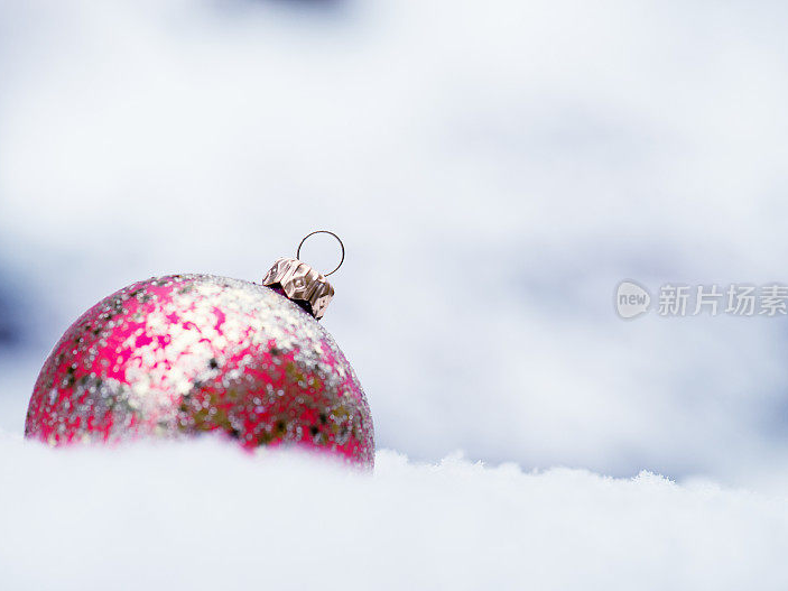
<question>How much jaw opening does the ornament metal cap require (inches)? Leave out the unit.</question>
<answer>0.5</answer>
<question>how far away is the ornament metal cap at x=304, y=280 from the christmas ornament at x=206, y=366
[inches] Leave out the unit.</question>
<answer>1.3</answer>
